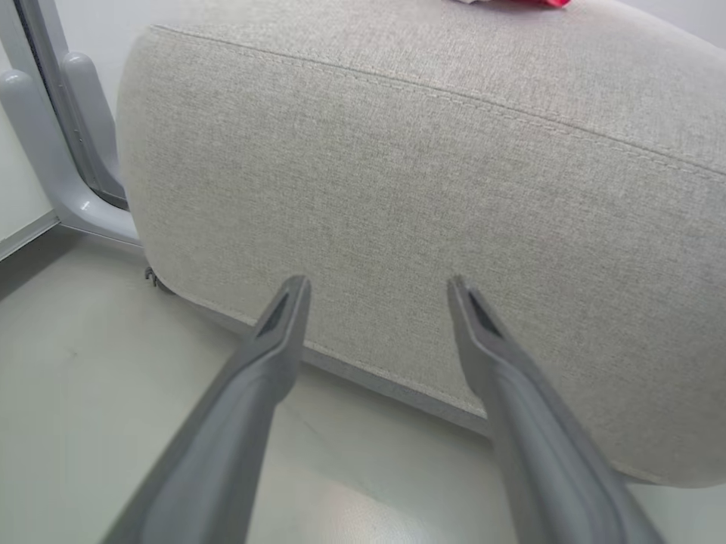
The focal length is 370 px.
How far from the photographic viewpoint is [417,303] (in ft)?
0.777

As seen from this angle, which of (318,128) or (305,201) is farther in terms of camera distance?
(305,201)

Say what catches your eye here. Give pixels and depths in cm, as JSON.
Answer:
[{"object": "grey post", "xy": [60, 128], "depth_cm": 45.8}]

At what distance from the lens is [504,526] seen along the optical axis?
33.6 centimetres

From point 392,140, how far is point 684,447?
0.268 m

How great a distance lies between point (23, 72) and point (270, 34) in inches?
14.14

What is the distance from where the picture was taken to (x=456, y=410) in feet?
0.991

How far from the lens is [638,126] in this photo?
6.55 inches

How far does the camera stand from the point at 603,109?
17.1 cm

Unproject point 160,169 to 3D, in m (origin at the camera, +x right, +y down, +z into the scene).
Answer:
(-0.141, -0.072, 0.265)

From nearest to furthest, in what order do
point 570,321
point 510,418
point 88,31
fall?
point 510,418, point 570,321, point 88,31

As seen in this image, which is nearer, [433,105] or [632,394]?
[433,105]

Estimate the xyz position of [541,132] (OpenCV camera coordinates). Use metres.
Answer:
(0.088, -0.069, 0.173)

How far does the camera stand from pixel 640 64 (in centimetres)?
19.3

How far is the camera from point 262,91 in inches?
8.34

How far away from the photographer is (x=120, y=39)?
19.01 inches

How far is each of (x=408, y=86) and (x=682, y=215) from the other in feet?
0.489

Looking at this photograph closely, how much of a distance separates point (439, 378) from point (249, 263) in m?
0.166
